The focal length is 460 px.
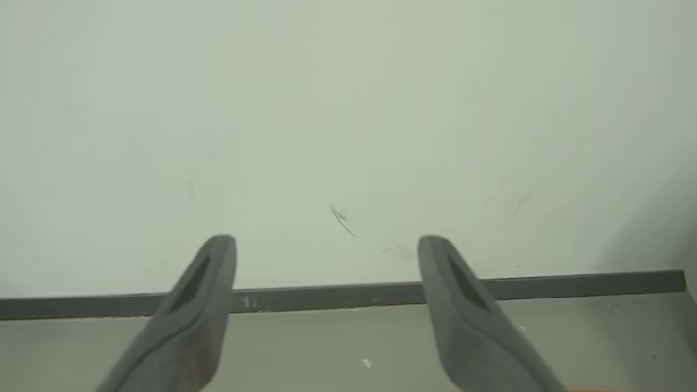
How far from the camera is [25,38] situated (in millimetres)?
489

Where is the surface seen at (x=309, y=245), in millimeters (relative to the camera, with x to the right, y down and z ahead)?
(-57, 72, 671)

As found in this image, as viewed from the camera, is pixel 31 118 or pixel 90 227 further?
pixel 90 227

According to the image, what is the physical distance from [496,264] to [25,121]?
26.39 inches

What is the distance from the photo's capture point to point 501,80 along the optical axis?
543 millimetres

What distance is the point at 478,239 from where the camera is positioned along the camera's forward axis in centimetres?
67.9

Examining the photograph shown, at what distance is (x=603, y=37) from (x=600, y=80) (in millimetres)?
53

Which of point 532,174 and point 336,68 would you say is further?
point 532,174

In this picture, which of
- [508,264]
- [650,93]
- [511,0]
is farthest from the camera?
[508,264]

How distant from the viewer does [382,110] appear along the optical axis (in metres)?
0.559

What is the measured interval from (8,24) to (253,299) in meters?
0.477

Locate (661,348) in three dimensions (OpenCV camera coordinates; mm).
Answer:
(446, 217, 661)

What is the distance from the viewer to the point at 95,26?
48.7 cm

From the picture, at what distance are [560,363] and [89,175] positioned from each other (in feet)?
2.241

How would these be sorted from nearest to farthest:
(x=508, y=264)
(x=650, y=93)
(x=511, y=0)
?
(x=511, y=0) → (x=650, y=93) → (x=508, y=264)

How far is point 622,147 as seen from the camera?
1.971 ft

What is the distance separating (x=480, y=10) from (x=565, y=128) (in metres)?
0.195

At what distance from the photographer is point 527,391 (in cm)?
6.7

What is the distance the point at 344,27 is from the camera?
0.501 m

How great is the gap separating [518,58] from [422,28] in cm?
11.9

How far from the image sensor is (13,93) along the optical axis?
0.523 metres

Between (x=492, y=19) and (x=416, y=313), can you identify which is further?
(x=416, y=313)

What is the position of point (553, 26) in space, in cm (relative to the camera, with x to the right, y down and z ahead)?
(22.8, -18.8, 51.0)
